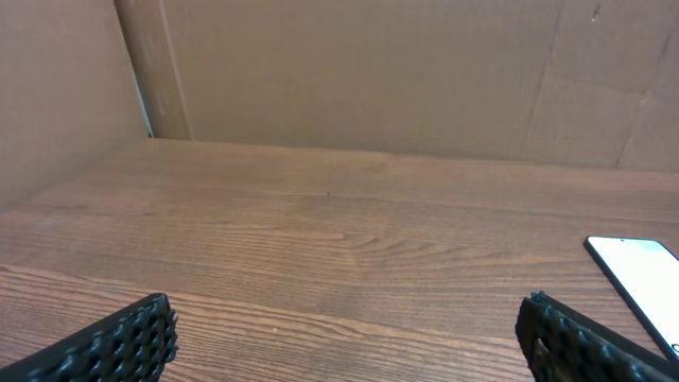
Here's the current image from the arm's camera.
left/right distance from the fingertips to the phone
29 cm to the right

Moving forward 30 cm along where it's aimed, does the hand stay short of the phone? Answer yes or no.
no

